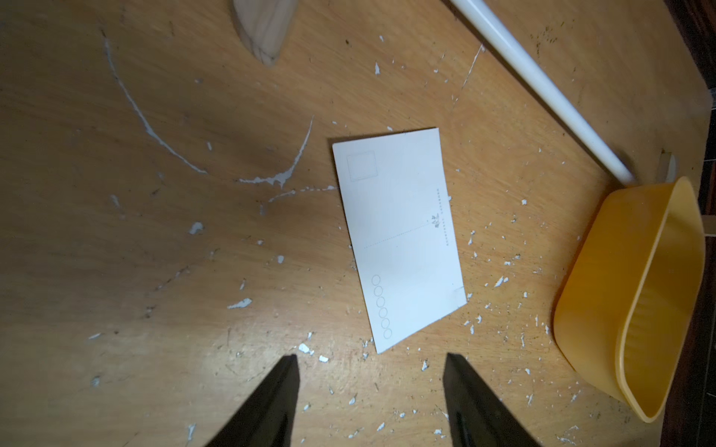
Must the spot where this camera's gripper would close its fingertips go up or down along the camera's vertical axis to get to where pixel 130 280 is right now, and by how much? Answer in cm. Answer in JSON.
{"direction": "up", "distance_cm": 2.6}

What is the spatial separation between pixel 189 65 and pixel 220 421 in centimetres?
18.0

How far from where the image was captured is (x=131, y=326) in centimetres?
12.2

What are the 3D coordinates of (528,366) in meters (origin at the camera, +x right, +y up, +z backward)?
(0.174, -0.142, -0.271)

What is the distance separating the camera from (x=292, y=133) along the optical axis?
151mm

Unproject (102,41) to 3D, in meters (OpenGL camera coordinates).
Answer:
(-0.118, 0.077, -0.112)

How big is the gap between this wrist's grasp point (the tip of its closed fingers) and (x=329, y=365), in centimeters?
8.7

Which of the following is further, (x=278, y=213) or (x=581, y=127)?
(x=581, y=127)

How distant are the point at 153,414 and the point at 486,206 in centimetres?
26.4

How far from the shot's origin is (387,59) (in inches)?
6.97

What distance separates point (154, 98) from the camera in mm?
121

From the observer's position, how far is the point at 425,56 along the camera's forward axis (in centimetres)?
19.1

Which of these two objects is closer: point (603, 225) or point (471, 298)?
point (471, 298)

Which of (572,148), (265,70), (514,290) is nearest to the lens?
(265,70)

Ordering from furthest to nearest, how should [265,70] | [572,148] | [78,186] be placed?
[572,148] > [265,70] > [78,186]

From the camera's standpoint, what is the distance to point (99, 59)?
0.112 metres

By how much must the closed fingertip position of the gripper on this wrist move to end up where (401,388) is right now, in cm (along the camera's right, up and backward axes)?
(2.7, -6.9, -10.2)

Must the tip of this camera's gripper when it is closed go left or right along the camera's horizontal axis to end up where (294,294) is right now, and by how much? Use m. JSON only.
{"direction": "left", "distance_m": 0.045}

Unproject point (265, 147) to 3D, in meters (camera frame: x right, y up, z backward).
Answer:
(-0.058, 0.043, -0.144)

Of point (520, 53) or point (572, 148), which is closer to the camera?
point (520, 53)

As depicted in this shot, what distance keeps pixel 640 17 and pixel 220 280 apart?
597 mm

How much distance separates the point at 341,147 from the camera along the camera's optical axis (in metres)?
0.164

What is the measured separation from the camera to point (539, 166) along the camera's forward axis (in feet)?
0.865

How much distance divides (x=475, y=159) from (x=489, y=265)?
0.093 metres

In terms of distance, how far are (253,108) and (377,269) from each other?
0.123m

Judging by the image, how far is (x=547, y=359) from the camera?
0.287m

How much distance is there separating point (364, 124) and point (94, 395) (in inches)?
7.69
